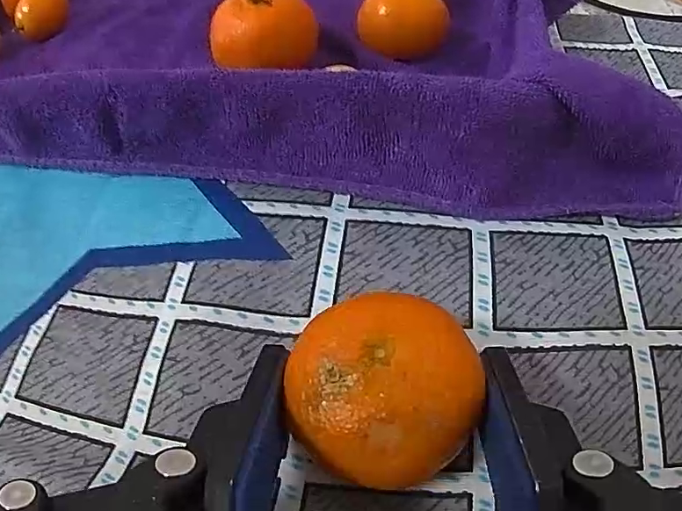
(1) Is the glossy orange seen at x=384, y=377 more than 7.2 cm in width?
Solution: no
(2) Which is further off, the purple fleece towel or the glossy orange seen at x=384, y=377?
Solution: the purple fleece towel
(3) Measure the straight-line distance from the glossy orange seen at x=384, y=377 to the purple fleece towel seen at x=502, y=127.
Solution: 8.3 cm
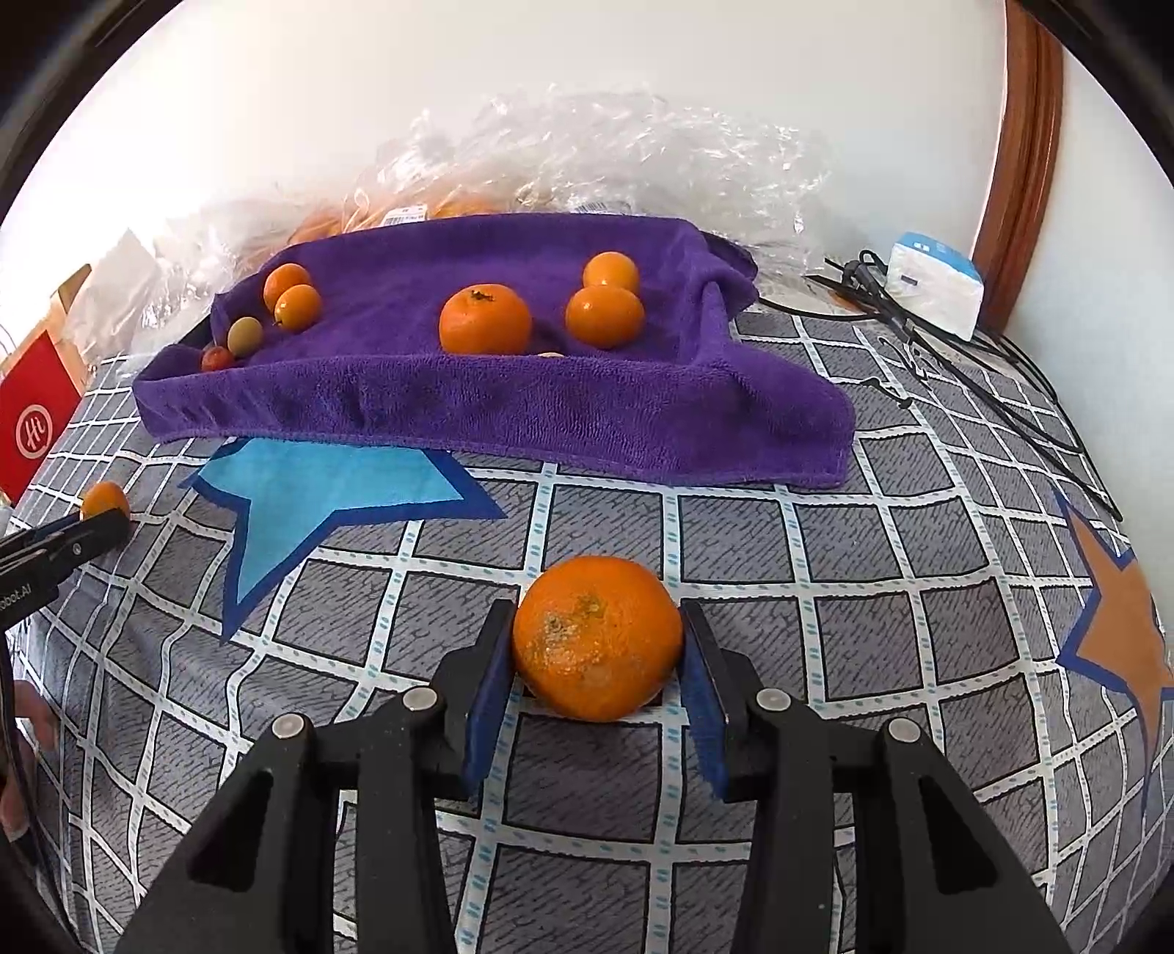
(4) Which is further off, the purple fleece towel or the glossy orange seen at x=596, y=624?
Solution: the purple fleece towel
(5) Measure the straight-line distance from the purple fleece towel seen at x=682, y=405 to the glossy orange seen at x=596, y=624.
Solution: 8.0 cm
